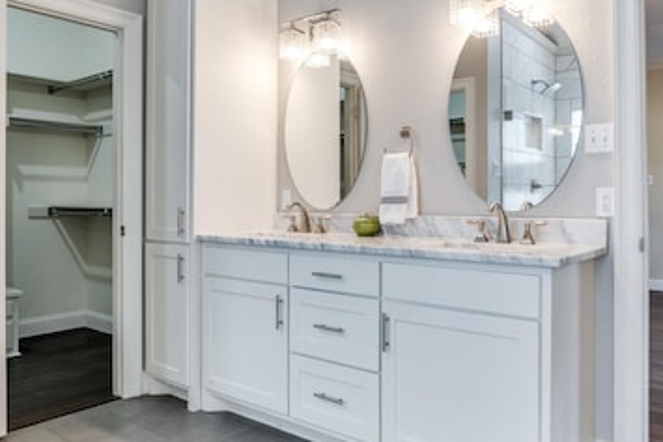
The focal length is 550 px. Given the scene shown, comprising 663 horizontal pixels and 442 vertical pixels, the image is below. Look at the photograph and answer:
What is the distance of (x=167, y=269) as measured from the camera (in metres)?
3.11

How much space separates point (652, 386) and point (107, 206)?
4.09 m

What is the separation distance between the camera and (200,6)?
2879mm

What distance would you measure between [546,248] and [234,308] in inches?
58.4

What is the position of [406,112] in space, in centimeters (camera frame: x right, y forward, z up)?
(38, 276, 55)

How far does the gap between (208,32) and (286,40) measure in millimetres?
479

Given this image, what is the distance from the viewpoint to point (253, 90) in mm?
3178

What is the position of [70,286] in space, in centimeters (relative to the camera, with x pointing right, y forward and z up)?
(-214, 467, -53)

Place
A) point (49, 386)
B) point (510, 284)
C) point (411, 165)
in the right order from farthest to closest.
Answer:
point (49, 386) > point (411, 165) > point (510, 284)

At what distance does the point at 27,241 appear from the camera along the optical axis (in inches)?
173

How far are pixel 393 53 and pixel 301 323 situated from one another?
4.71 ft

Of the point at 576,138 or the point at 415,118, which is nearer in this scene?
the point at 576,138

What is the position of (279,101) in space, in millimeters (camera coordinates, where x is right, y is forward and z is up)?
(-309, 3310, 721)

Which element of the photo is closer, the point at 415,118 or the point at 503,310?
the point at 503,310

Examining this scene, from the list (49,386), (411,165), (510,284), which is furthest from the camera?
(49,386)

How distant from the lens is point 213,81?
2.97 metres

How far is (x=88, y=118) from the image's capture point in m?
4.60

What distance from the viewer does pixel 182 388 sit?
3118 millimetres

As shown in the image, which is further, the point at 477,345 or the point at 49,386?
the point at 49,386

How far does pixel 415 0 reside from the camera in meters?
2.71

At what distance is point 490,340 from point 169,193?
6.35 ft

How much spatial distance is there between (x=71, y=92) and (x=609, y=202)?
4127 millimetres

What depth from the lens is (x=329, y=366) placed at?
2.32 meters
